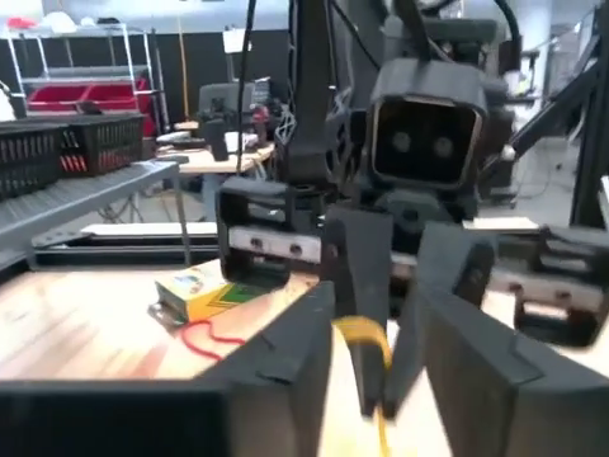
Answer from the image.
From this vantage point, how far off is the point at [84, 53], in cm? It's about 430.6 cm away.
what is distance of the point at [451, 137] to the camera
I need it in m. About 0.173 m.
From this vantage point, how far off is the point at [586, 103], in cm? It's roughly 44.2 cm from the lens.
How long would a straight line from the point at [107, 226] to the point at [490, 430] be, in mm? I get 701 mm.
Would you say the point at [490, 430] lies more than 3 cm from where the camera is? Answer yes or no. Yes
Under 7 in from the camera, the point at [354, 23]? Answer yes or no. No
